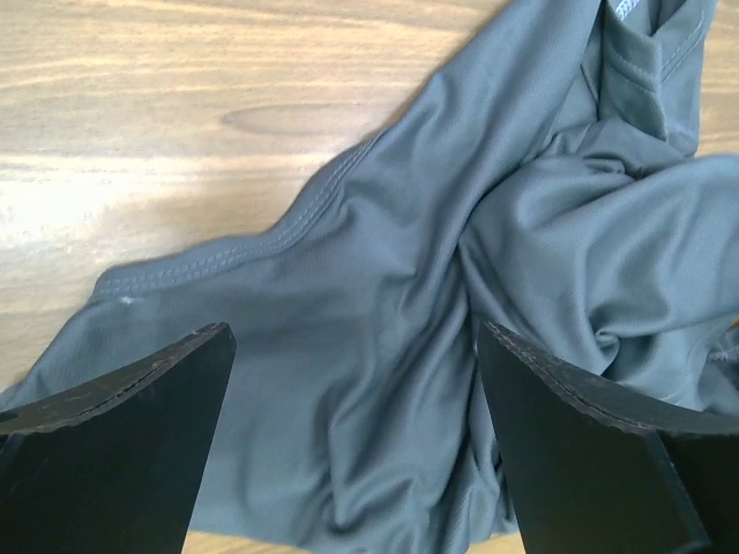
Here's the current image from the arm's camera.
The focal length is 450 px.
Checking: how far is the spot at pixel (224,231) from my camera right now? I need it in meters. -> 0.189 m.
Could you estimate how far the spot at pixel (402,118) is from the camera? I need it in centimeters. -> 20.5 cm.
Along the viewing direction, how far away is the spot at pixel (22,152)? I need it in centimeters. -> 16.3 cm.
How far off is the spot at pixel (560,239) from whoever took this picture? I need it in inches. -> 7.4 in.
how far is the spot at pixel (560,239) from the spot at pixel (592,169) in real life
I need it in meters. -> 0.042 m.
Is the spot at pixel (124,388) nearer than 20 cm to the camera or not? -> Yes.
